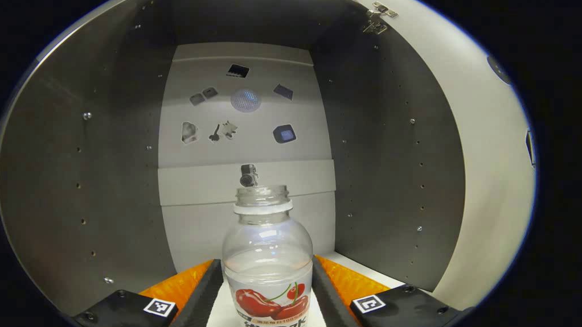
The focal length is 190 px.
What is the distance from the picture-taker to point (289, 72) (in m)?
0.410

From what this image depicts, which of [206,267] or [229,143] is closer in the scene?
[206,267]

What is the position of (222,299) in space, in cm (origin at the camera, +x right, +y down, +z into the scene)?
(-9.3, 23.4, 18.5)

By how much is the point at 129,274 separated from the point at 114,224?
0.071 meters

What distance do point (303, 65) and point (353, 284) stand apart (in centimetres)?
52.2

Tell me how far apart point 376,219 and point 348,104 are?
24.3 centimetres

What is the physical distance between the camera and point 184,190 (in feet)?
0.892

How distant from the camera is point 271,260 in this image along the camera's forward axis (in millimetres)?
94

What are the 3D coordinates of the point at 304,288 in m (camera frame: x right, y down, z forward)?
(0.013, 0.095, 0.096)

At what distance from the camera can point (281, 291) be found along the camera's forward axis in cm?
8.6

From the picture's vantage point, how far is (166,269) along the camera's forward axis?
0.205 meters

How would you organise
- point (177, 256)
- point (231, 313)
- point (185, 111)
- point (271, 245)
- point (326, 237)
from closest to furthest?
point (271, 245) → point (231, 313) → point (177, 256) → point (185, 111) → point (326, 237)

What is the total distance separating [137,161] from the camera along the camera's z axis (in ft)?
0.610

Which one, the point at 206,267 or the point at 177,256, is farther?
the point at 177,256

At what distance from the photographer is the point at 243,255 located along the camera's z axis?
0.096 m

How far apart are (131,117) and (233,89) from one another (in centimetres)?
23.2

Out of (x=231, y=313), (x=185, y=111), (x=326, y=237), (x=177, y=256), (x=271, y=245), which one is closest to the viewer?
(x=271, y=245)

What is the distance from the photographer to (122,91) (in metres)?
0.131

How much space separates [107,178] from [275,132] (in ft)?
0.998

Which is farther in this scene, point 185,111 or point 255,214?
point 185,111

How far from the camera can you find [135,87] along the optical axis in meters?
0.162

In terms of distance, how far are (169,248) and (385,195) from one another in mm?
394

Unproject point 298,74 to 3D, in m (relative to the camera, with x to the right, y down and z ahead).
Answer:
(0.027, -0.258, 0.417)
